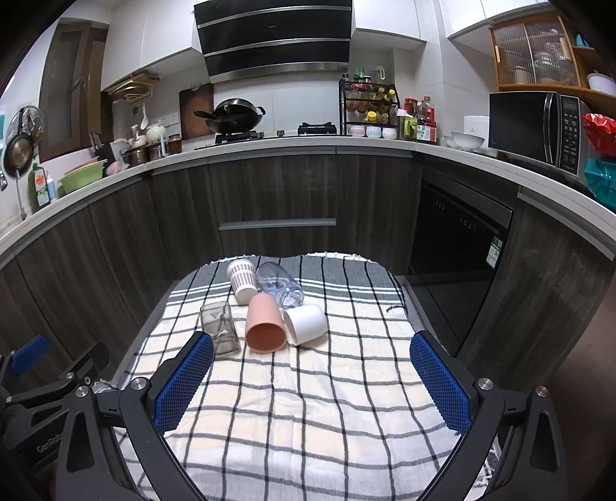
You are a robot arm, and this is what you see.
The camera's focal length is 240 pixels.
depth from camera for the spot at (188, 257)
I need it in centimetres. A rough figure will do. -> 124
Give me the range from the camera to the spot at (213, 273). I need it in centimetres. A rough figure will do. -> 66
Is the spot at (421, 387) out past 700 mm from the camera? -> No.
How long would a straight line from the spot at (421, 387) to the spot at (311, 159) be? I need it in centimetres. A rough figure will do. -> 96
